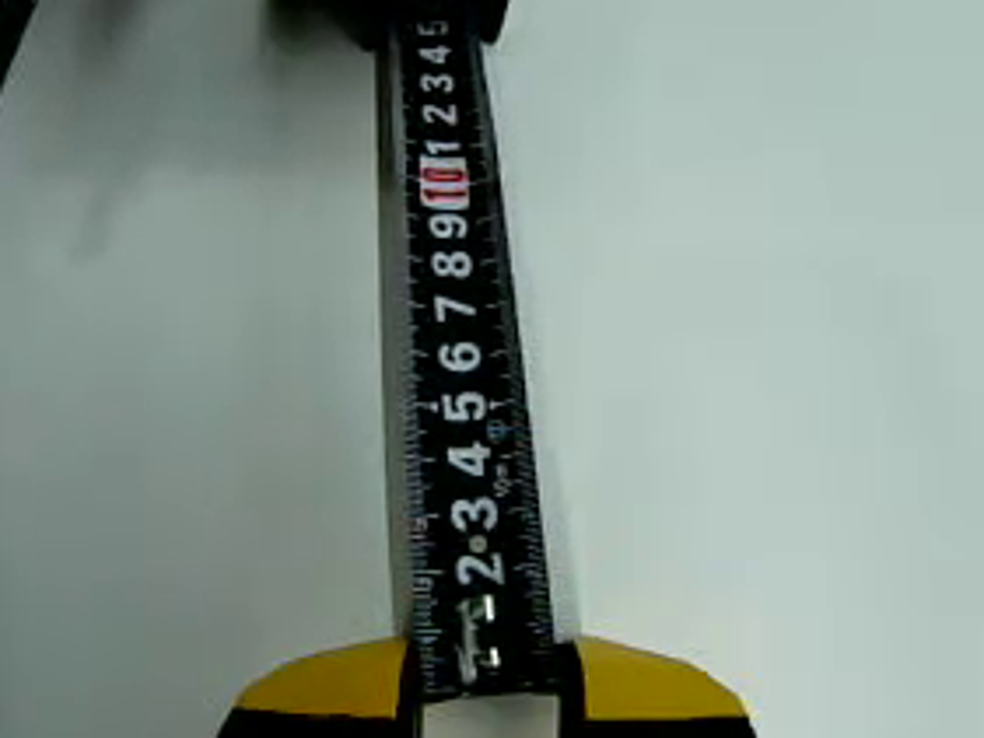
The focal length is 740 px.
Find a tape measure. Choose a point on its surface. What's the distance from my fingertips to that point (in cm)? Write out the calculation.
Where the fingertips would meet: pixel (513, 610), depth: about 12.5 cm
Tape measure: pixel (477, 624), depth: about 10.8 cm
Ahead = object depth - fingertip depth = 10.8 - 12.5 = -1.7 cm
Right of the fingertips: about -0.6 cm
Down from the fingertips: about -0.6 cm
Total distance = sqrt(ahead^2 + right^2 + down^2) = sqrt((-1.7)^2 + (-0.6)^2 + (-0.6)^2) = 1.9 cm
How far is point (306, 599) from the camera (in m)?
0.129
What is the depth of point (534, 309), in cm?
15.5
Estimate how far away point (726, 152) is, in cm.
17.2
